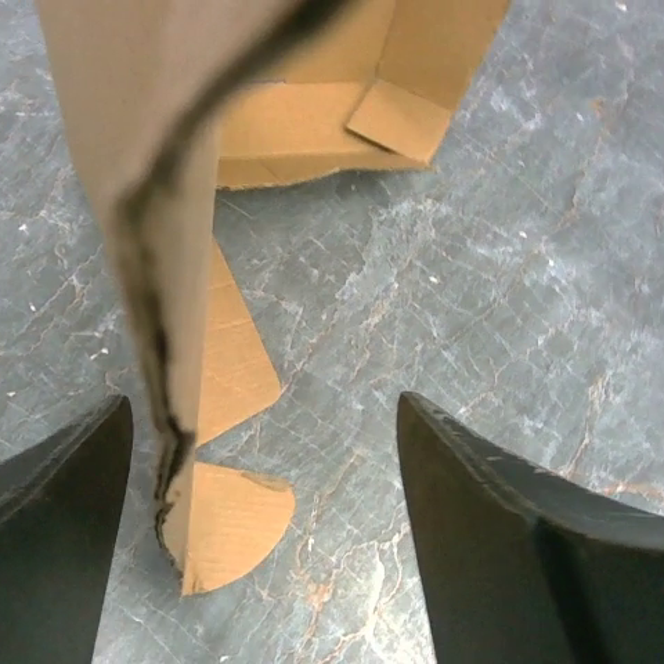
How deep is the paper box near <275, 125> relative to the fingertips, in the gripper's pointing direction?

I'd say 24.5 cm.

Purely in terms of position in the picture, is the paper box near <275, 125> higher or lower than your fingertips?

In the picture, the paper box near <275, 125> appears higher than the fingertips.

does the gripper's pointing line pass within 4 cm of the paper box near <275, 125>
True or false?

false

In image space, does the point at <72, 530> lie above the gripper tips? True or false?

False.

